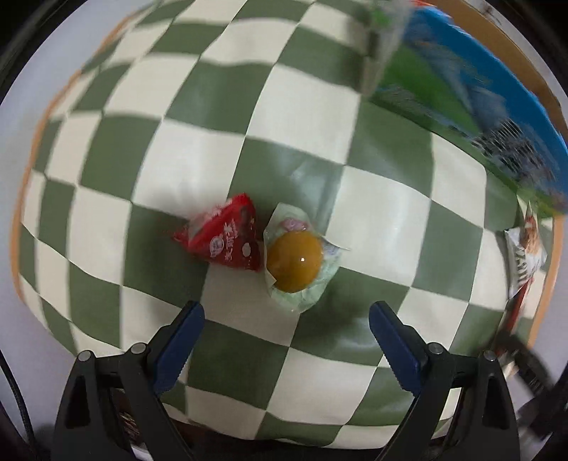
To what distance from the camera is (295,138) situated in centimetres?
13.6

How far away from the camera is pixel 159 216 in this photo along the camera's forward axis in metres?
0.135

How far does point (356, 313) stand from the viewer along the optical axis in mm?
143

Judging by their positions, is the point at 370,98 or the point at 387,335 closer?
the point at 387,335

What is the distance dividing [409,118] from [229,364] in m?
0.243

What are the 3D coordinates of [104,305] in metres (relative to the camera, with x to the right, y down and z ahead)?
(-0.153, 0.054, 0.130)

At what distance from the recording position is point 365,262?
0.463ft

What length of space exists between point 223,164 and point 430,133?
170 mm

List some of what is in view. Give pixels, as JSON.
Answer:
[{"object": "yolk-coloured snack", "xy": [295, 261]}, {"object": "snack box", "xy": [472, 103]}]

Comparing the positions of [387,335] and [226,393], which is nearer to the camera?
[387,335]

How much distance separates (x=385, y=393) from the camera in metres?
0.143

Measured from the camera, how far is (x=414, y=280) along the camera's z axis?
0.141 meters

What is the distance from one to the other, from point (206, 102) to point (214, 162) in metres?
0.053

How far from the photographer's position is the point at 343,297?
0.467ft

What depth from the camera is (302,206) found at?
138 mm

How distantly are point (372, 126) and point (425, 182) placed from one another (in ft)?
0.195

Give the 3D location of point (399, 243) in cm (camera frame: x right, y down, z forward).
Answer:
(8.1, 0.1, 14.0)
